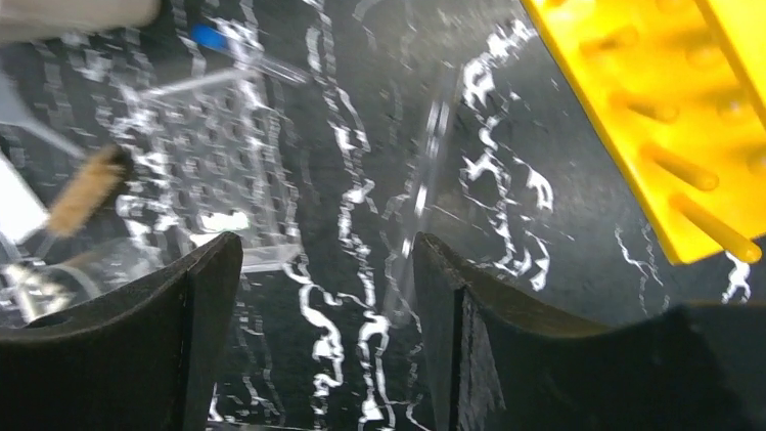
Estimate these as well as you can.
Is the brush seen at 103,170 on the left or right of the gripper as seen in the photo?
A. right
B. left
B.
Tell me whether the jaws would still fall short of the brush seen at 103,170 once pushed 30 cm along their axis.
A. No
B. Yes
A.
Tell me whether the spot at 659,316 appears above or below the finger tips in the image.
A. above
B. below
B.
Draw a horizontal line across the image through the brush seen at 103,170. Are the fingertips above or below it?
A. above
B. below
B.
